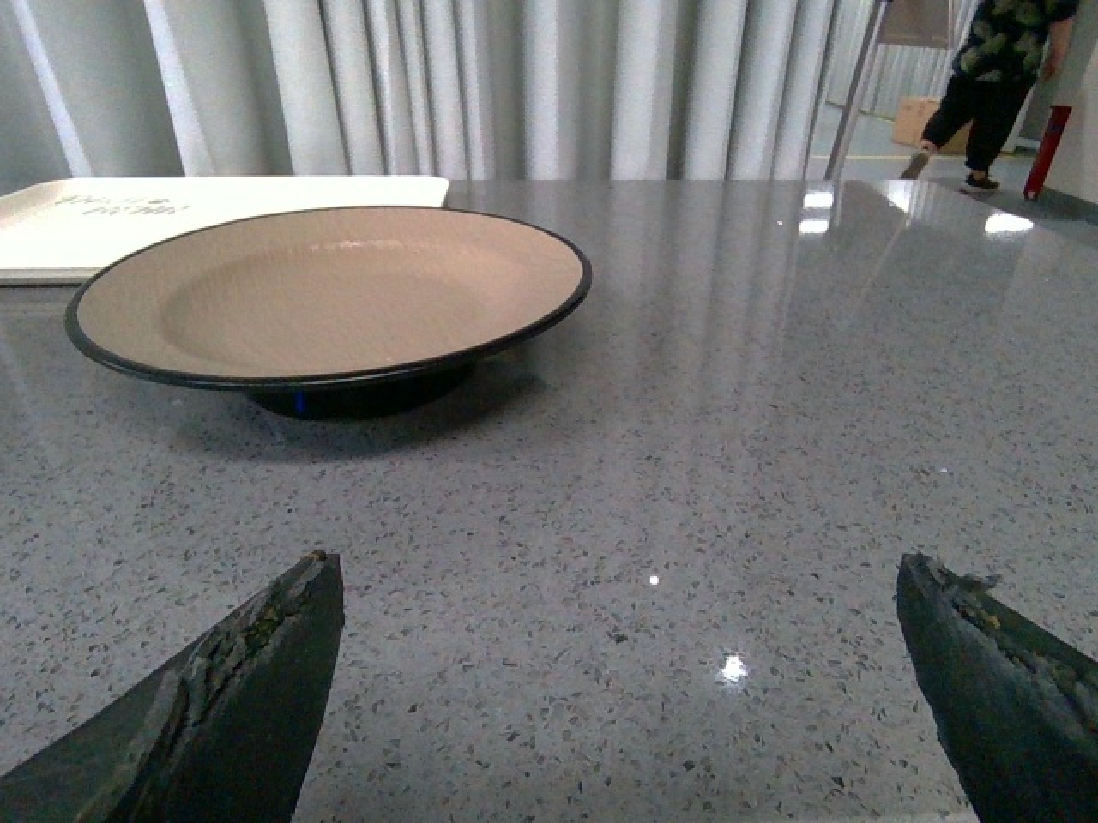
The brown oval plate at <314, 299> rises forty-nine millimetres from the table.
